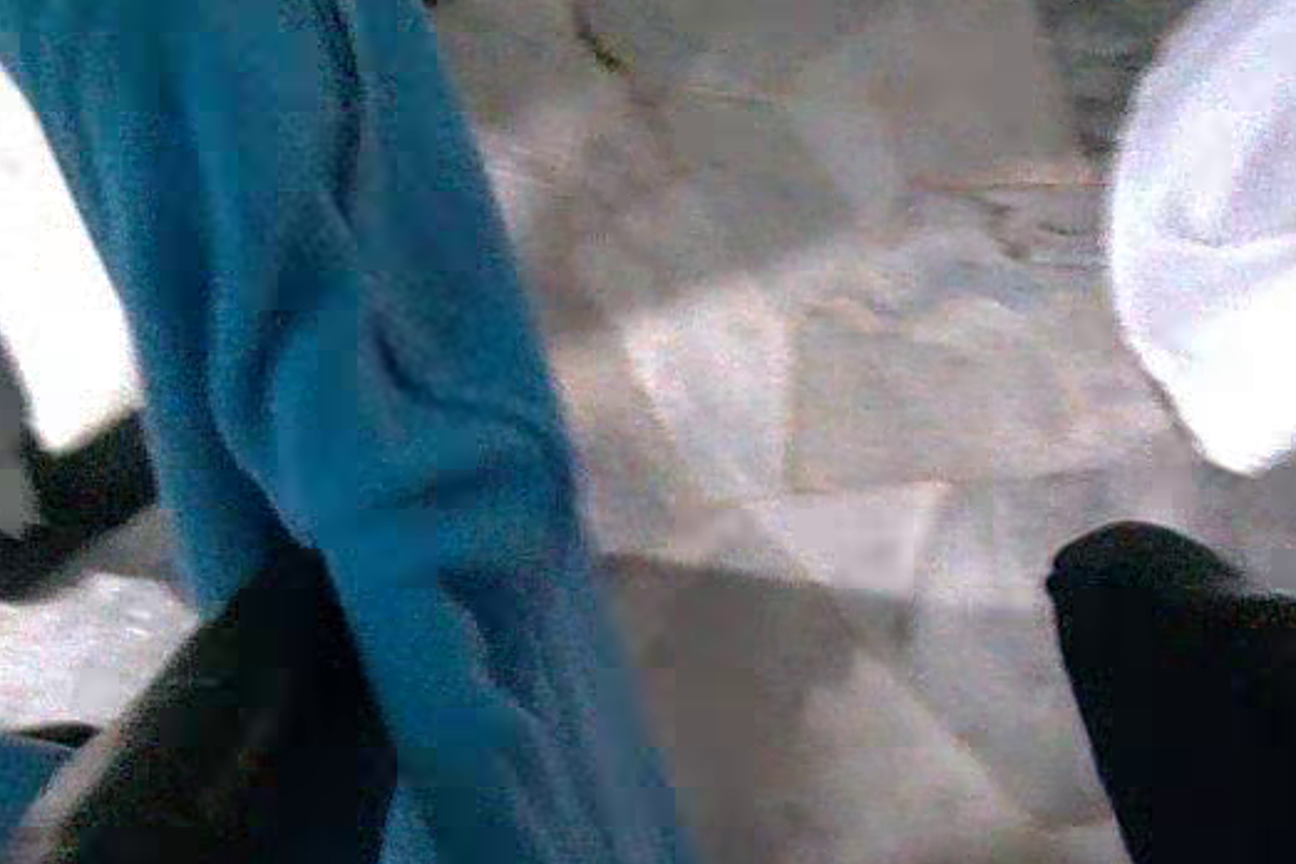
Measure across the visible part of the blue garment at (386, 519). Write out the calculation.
True size ≈ 3.7 cm
Edges: (197, 591), (566, 452)
Size in pixels = √((566 - 197)² + (591 - 452)²) = 394 px
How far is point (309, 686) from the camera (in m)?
0.069
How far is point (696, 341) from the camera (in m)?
0.851
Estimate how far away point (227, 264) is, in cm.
7.7
